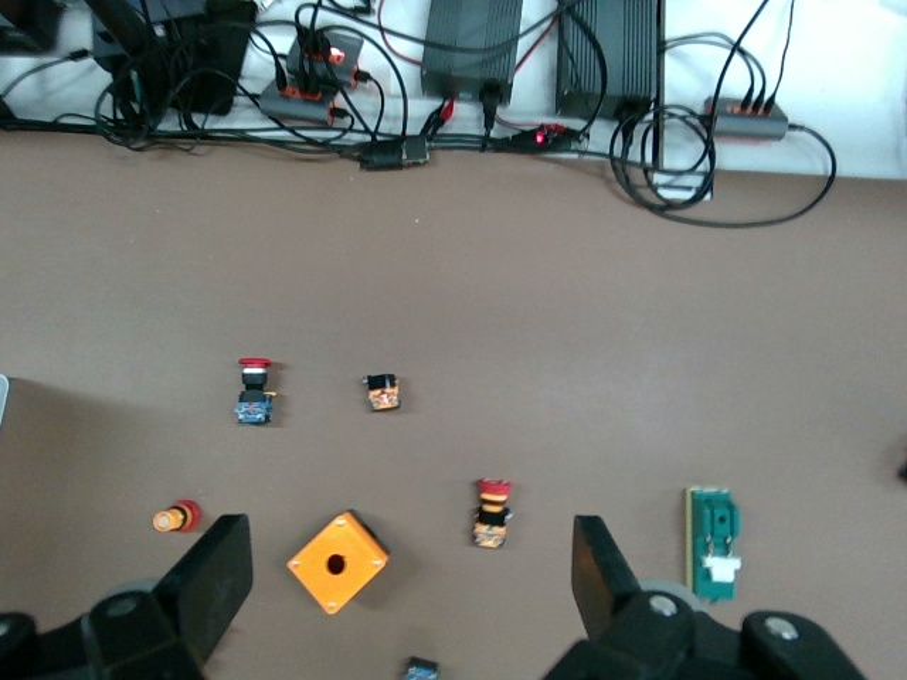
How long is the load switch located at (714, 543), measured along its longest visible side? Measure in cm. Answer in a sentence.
I'd say 13 cm.

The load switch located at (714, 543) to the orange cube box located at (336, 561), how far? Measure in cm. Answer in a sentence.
It's about 42 cm.

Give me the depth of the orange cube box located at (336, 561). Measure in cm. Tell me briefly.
59 cm from the camera.

